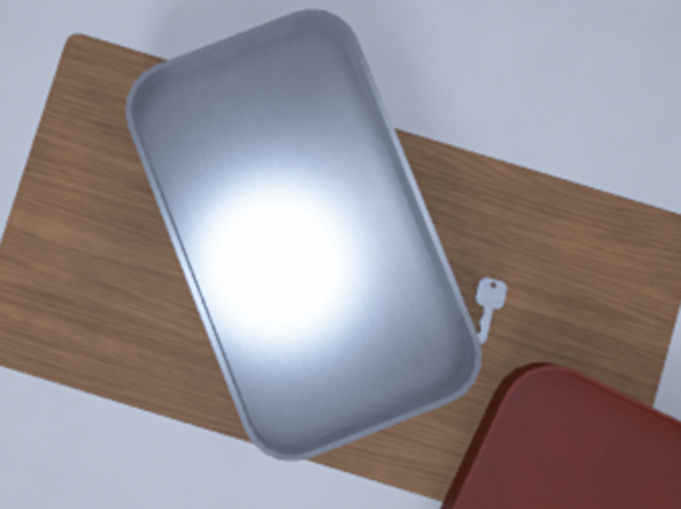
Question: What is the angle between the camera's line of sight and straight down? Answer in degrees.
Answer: 6

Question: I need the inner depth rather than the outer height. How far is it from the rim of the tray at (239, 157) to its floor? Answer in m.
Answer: 0.030

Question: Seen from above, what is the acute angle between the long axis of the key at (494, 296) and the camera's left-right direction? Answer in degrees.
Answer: 77

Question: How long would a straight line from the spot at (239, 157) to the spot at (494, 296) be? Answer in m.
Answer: 0.190

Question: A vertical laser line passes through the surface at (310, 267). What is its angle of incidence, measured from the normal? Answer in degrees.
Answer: 0

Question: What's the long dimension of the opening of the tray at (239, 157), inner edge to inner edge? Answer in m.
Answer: 0.256

